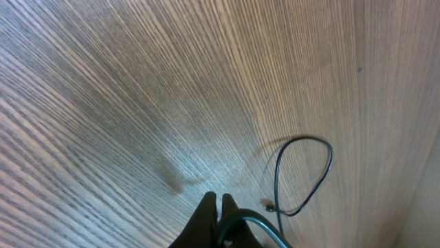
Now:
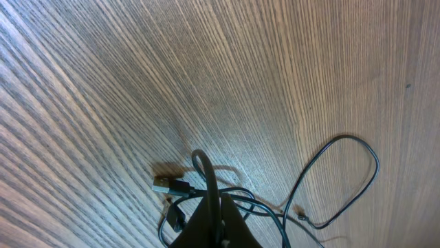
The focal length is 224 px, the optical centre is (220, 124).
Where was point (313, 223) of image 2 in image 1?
[285, 211]
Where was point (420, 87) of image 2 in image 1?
[371, 70]
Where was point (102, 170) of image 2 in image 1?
[45, 180]
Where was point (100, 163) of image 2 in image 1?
[41, 173]
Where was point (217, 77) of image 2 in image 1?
[162, 72]
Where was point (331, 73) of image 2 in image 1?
[282, 61]
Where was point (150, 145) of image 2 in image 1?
[98, 148]
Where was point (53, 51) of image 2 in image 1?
out of view
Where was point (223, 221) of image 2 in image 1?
on the gripper
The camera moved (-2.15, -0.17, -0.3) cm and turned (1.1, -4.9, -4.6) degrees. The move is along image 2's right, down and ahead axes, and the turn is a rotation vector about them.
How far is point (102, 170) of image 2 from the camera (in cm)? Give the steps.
In image 1: (45, 180)
Lens distortion: small
Without the rotation = (45, 180) rotated by (-1.1, 4.9, 4.6) degrees = (70, 168)
Parallax in x = 70 - 102 = -32 px
Pixels from centre = 70 - 220 = -150 px
Depth = (focal length * move right - pixels from centre * move ahead) / parallax = (224 * (-2.15) - (-150) * (-0.3)) / (-32) = (-481.6 - 45) / (-32) = -526.6 / (-32) = 16.5 cm
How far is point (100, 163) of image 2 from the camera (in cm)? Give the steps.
In image 1: (41, 173)
Lens distortion: small
Without the rotation = (41, 173) rotated by (-1.1, 4.9, 4.6) degrees = (67, 161)
Parallax in x = 67 - 100 = -33 px
Pixels from centre = 67 - 220 = -153 px
Depth = (focal length * move right - pixels from centre * move ahead) / parallax = (224 * (-2.15) - (-153) * (-0.3)) / (-33) = (-481.6 - 45.9) / (-33) = -527.5 / (-33) = 16.0 cm
